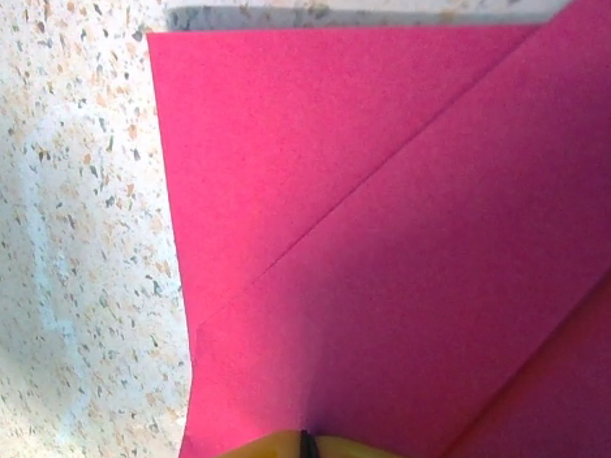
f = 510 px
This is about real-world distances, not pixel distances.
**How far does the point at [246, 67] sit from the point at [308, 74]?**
0.012 meters

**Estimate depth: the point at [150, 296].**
0.114 meters

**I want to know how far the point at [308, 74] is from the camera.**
0.071 meters

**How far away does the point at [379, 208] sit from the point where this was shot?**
0.068 meters

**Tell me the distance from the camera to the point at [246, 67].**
0.078 meters

